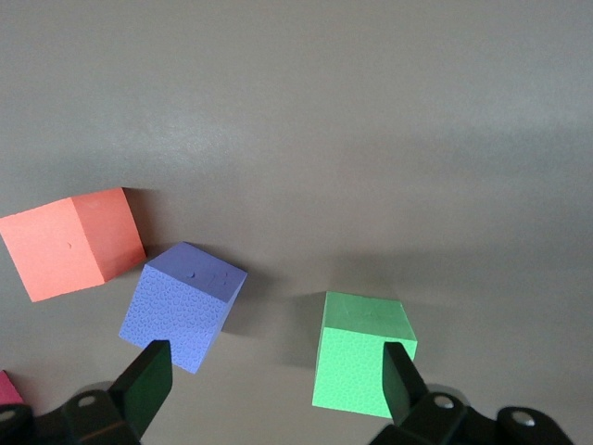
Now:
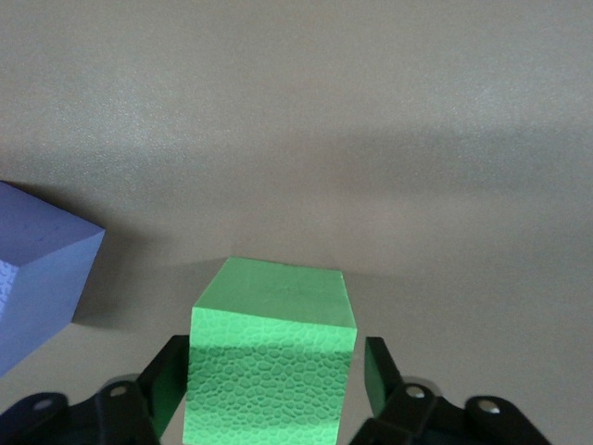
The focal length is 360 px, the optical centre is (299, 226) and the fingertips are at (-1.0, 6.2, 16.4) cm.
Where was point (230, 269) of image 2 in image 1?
[332, 300]
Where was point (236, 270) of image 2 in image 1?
[336, 301]
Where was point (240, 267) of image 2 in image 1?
[337, 299]
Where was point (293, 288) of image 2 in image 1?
[374, 314]
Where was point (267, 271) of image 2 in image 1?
[354, 302]
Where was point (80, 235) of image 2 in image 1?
[239, 279]
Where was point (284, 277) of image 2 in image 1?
[366, 306]
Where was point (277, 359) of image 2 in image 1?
[371, 357]
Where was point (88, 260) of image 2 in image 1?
[238, 292]
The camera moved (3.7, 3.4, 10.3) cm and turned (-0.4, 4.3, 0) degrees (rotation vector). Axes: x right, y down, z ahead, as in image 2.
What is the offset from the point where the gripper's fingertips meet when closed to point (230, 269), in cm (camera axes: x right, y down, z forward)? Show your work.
Match in image 1: (332, 300)
Lens distortion: small
Corrected for the turn = (332, 300) rotated by (0.4, -4.3, 0) degrees = (305, 297)
Shift in x = 305 − 230 = 75 px
Pixels from centre = 305 − 299 = 6 px
Depth = (focal length × move right − pixels from centre × move ahead) ÷ shift = (360 × 3.7 − 6 × 10.3) ÷ 75 = (1332 − 61.8) ÷ 75 = 1270.2 ÷ 75 = 16.9 cm
Right of the camera = (x − centre x) × depth ÷ focal length = (230 − 299) × 16.9 ÷ 360 = -3.2 cm
Down from the camera = (y − centre y) × depth ÷ focal length = (269 − 226) × 16.9 ÷ 360 = 2.0 cm
From the fingertips = (right, down, depth) − fingertips = (-3.2, 2.0, 16.9) − (-1.0, 6.2, 16.4) = (-2.2, -4.2, 0.5) cm
Is that point where the fingertips would close? no
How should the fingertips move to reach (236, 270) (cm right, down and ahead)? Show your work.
Match in image 1: (336, 301)
Lens distortion: small
Corrected for the turn = (336, 301) rotated by (0.4, -4.3, 0) degrees = (309, 298)
Shift in x = 309 − 236 = 73 px
Pixels from centre = 309 − 299 = 10 px
Depth = (focal length × move right − pixels from centre × move ahead) ÷ shift = (360 × 3.7 − 10 × 10.3) ÷ 73 = (1332 − 103) ÷ 73 = 1229 ÷ 73 = 16.8 cm
Right of the camera = (x − centre x) × depth ÷ focal length = (236 − 299) × 16.8 ÷ 360 = -2.9 cm
Down from the camera = (y − centre y) × depth ÷ focal length = (270 − 226) × 16.8 ÷ 360 = 2.1 cm
From the fingertips = (right, down, depth) − fingertips = (-2.9, 2.1, 16.8) − (-1.0, 6.2, 16.4) = (-1.9, -4.1, 0.4) cm
Is that point where the fingertips would close? no
